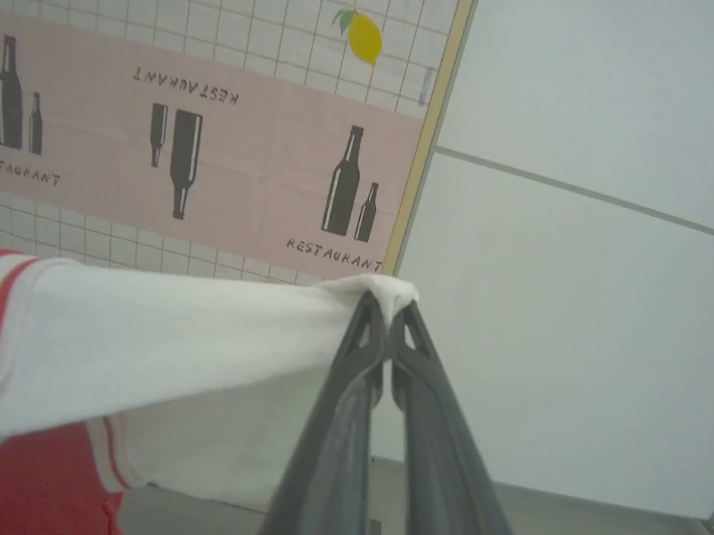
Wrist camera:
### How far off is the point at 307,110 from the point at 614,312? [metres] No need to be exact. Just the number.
0.79

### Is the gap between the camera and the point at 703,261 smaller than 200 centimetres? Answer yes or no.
Yes.

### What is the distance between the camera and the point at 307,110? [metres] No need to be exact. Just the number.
0.58

